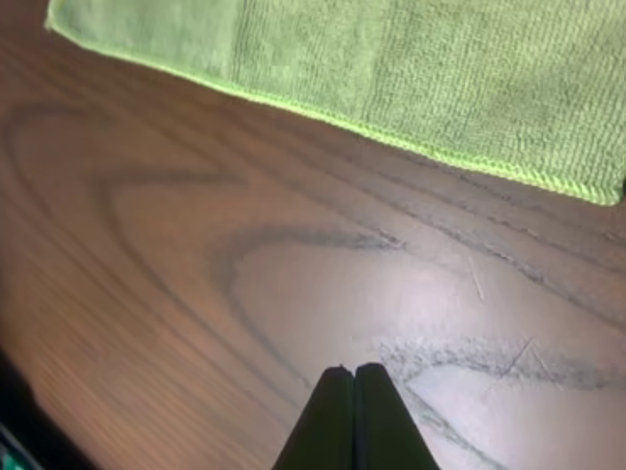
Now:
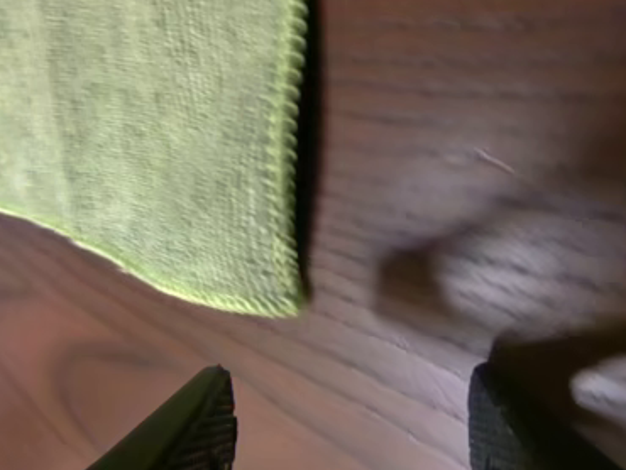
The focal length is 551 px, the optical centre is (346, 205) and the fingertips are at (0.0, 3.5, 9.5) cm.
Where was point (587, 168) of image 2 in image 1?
out of view
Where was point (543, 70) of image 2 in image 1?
out of view
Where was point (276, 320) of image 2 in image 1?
[584, 208]
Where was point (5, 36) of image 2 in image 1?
out of view
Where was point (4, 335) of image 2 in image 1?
[150, 218]
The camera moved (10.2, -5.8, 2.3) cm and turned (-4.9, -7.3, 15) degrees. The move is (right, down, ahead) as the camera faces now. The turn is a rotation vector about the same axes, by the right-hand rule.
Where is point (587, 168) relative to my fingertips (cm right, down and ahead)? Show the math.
In image 1: out of view, so can't triangulate
Depth by eye ≈ 7.6 cm
Right of the camera = (x - centre x) · depth / focal length = (587 - 346) · 7.6 / 551 = 3.3 cm
Down from the camera = (y - centre y) · depth / focal length = (168 - 205) · 7.6 / 551 = -0.5 cm
Offset = (right, down, depth) - fingertips = (3.3, -0.5, 7.6) - (0.0, 3.5, 9.5) = (3.3, -4.0, -1.9) cm
Is that point where the fingertips would close? no
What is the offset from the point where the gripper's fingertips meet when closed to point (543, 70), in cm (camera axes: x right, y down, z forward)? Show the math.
In image 1: out of view, so can't triangulate
Depth by eye ≈ 7.6 cm
Right of the camera = (x - centre x) · depth / focal length = (543 - 346) · 7.6 / 551 = 2.7 cm
Down from the camera = (y - centre y) · depth / focal length = (70 - 205) · 7.6 / 551 = -1.9 cm
Offset = (right, down, depth) - fingertips = (2.7, -1.9, 7.6) - (0.0, 3.5, 9.5) = (2.7, -5.4, -1.9) cm
Is that point where the fingertips would close? no
